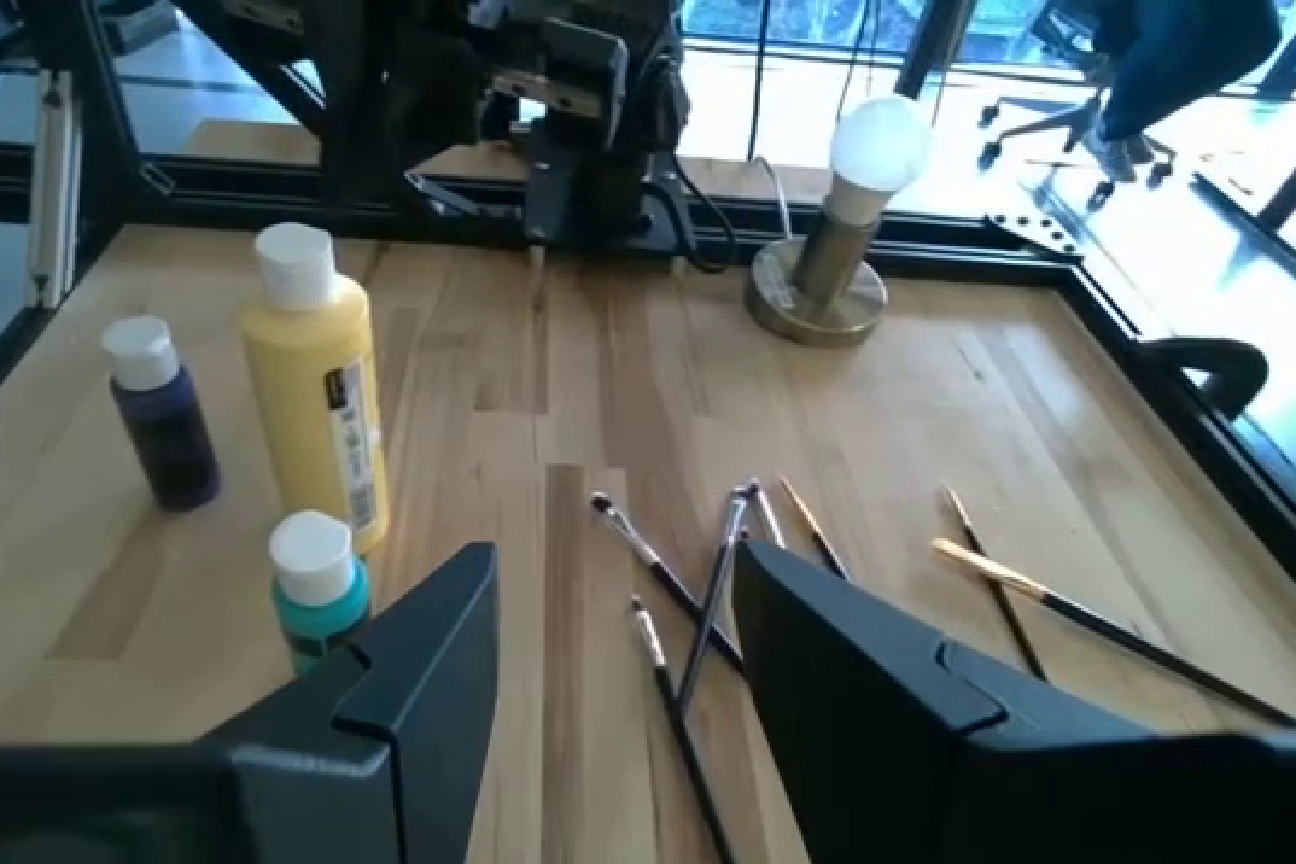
> Measure the yellow bottle at x=307, y=334 to the white cap at x=312, y=539, straight line. No need to be exact. Write numbers in words.
Eight centimetres
> Let me know whether the white cap at x=312, y=539 exceeds 1 centimetre in width.
Yes
